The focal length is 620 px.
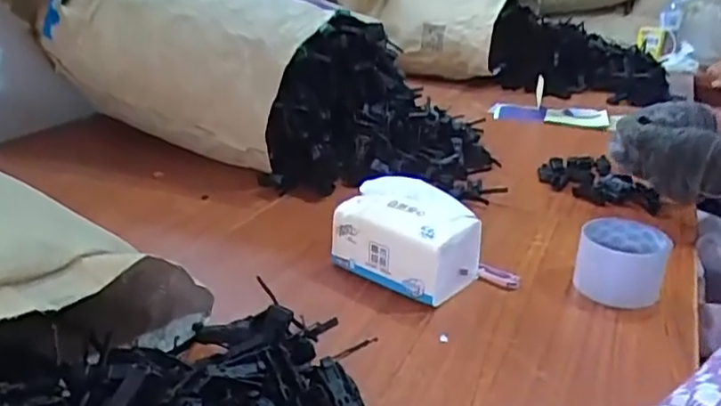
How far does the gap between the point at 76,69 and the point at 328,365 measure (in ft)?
2.20

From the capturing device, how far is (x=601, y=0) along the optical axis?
221.2 centimetres

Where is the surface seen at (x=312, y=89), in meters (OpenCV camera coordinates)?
(-0.064, -0.153, 0.838)

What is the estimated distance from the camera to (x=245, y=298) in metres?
0.64

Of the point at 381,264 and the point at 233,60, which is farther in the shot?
the point at 233,60

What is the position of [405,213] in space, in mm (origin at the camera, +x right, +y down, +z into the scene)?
(44, 10, 613)

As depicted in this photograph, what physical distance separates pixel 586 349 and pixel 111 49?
70.9 cm

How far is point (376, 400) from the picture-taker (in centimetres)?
48.1

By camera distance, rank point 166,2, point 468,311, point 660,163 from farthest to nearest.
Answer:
point 166,2, point 660,163, point 468,311

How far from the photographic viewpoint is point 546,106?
123.1cm

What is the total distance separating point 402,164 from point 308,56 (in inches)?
7.54

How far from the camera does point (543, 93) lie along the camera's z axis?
123.2cm

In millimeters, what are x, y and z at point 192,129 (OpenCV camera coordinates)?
(-235, -103, 869)

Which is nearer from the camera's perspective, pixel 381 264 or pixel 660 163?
pixel 381 264

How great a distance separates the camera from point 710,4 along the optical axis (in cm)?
164.8

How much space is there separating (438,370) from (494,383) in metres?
0.05

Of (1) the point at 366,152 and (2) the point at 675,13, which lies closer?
(1) the point at 366,152

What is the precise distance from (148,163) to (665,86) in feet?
3.74

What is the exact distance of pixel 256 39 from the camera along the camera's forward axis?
803 mm

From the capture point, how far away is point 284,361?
44.2 cm

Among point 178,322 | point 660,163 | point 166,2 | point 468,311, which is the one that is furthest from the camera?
point 166,2

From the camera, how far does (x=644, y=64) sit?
1.43 metres

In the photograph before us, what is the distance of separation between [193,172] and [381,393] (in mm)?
526
